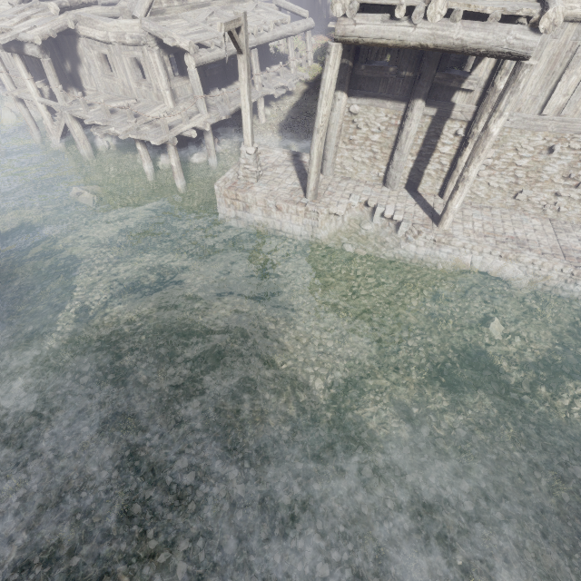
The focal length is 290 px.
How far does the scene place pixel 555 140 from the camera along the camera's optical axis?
354 inches

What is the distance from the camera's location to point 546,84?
823 centimetres

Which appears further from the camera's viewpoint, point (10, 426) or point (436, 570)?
point (10, 426)

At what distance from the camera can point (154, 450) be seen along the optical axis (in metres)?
6.35

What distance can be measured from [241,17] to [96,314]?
31.2 ft

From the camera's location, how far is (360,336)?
840 cm

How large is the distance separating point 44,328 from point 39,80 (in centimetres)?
1829

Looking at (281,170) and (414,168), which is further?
(281,170)

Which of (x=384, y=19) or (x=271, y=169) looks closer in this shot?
(x=384, y=19)

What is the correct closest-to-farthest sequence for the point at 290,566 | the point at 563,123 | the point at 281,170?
the point at 290,566 < the point at 563,123 < the point at 281,170

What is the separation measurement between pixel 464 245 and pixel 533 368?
394 centimetres

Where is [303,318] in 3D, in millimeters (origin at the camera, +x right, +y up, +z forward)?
(401, -844, 8852)

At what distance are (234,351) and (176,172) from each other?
30.9 feet

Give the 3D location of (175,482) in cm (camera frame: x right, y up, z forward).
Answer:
(-235, -392, 593)

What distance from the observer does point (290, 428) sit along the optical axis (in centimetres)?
670

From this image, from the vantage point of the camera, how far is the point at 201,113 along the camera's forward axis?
13.4 metres

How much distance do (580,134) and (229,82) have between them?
53.2ft

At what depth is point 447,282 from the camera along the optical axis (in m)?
9.71

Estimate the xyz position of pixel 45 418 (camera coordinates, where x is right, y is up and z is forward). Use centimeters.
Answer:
(-572, -298, 679)

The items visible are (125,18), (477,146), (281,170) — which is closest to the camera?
(477,146)

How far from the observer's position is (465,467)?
618 cm

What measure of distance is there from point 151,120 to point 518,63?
1362 cm

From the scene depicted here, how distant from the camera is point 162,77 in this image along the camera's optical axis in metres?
13.1
